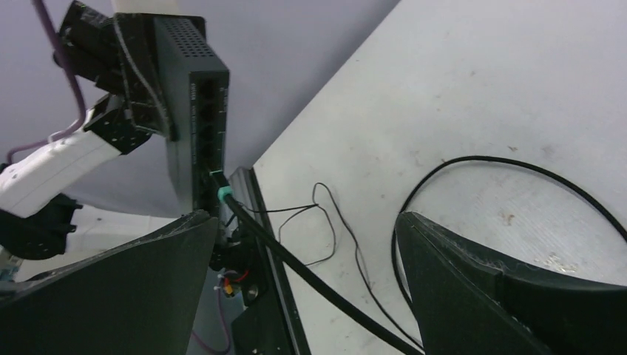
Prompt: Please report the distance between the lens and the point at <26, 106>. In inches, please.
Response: ~24.8 inches

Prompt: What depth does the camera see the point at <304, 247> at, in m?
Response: ~0.611 metres

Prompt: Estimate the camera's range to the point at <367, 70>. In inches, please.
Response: ~27.4 inches

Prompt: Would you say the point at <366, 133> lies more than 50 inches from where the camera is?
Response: no

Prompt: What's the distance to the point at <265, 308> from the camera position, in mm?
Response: ~609 millimetres

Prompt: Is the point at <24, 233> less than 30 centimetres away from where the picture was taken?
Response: no

